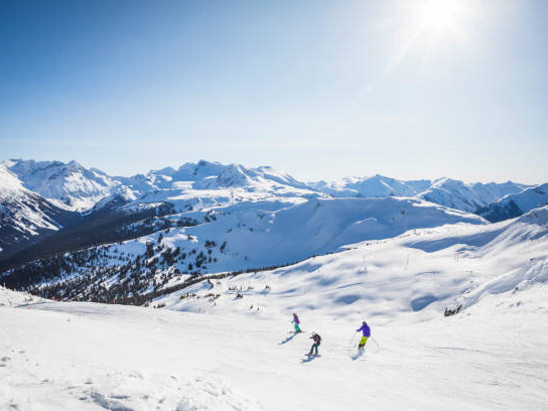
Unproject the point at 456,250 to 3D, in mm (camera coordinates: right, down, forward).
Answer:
(33561, 8305, 51448)

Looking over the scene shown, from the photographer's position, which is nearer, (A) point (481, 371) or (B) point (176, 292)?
(A) point (481, 371)

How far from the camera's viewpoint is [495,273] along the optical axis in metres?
37.6

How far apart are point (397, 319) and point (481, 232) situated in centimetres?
3719

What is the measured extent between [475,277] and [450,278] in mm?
2778

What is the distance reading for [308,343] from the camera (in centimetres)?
2033

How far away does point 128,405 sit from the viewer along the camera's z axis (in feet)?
25.5

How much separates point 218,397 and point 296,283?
4220cm

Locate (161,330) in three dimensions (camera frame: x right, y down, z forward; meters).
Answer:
(-10.12, 11.28, 24.13)

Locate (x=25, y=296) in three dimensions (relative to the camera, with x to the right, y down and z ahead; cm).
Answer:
(-4135, 1520, 4394)

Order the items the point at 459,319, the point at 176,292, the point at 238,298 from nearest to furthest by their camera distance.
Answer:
the point at 459,319 → the point at 238,298 → the point at 176,292

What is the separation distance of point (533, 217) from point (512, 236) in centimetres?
583

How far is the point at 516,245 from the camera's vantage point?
4490 centimetres

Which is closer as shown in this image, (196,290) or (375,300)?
(375,300)

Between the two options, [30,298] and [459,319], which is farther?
[30,298]

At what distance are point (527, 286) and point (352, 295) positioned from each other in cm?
1877

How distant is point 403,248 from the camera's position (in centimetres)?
5832

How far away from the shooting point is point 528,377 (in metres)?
12.8

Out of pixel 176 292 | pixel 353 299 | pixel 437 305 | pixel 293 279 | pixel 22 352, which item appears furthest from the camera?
pixel 176 292

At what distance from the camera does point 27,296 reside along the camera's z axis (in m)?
43.9

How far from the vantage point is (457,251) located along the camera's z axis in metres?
50.8

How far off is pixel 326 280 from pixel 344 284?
447 centimetres

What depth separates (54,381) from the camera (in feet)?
31.4
